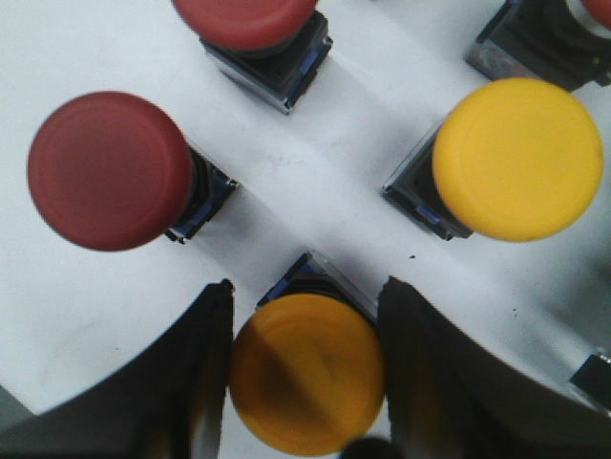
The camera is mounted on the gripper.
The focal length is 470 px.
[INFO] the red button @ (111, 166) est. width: 38 millimeters
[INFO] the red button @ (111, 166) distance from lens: 110 millimeters
